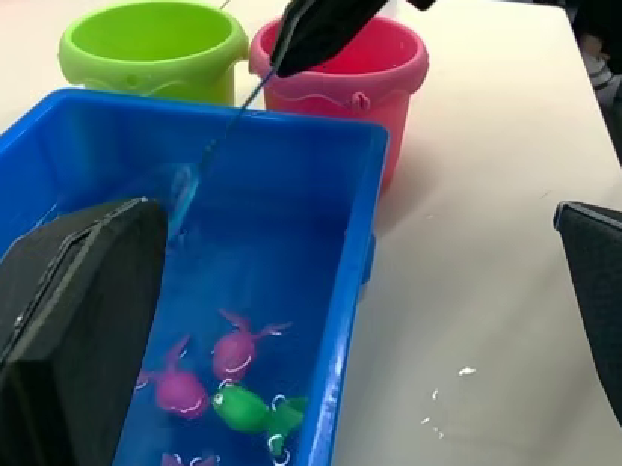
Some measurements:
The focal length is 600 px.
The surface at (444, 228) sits thirty-eight centimetres from the camera.
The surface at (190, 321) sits thirty centimetres from the camera.
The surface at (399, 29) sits thirty-nine centimetres from the camera.
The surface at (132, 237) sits eight centimetres from the camera.
